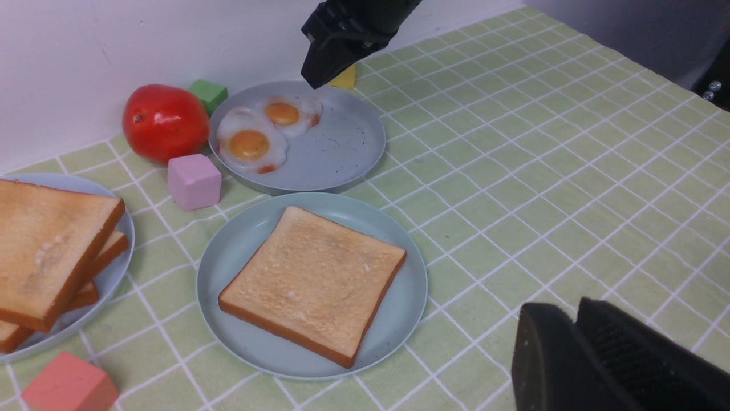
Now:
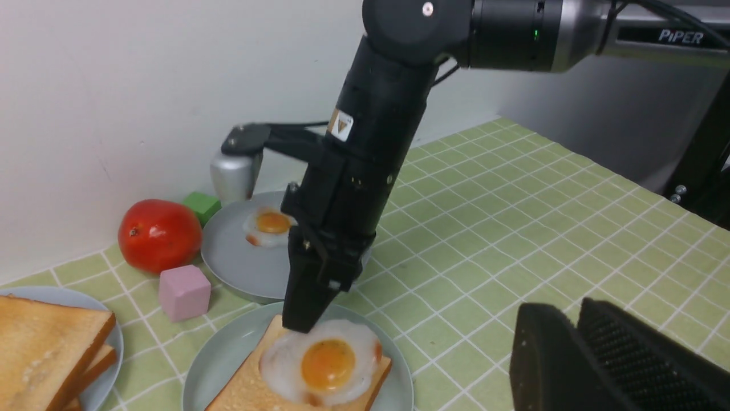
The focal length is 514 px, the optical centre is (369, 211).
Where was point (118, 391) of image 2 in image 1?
[132, 276]
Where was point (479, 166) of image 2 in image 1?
[501, 59]
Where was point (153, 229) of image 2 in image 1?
[157, 116]
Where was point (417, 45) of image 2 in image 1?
moved
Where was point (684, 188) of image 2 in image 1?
[719, 85]
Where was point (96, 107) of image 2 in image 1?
out of view
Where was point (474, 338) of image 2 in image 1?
[490, 232]
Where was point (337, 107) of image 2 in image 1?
moved
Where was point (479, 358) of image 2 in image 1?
[494, 251]
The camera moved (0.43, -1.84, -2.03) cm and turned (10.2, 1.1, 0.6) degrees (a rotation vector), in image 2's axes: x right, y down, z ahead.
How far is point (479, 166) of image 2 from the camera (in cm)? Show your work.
Match in image 1: (501, 59)
Lens distortion: small
Without the rotation = (501, 59) rotated by (-10.2, -1.1, -0.6) degrees = (485, 154)
Shift in y = 154 − 166 = -12 px
Pixels from centre = 154 − 211 = -57 px
Depth = (focal length × move down − pixels from centre × move ahead) / shift = (514 × (-1.84) − (-57) × (-2.03)) / (-12) = (-945.76 − 115.71) / (-12) = -1061.47 / (-12) = 88.5 cm
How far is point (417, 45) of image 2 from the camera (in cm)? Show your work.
Match in image 1: it moved, so can't triangulate
Depth ≈ 30.8 cm
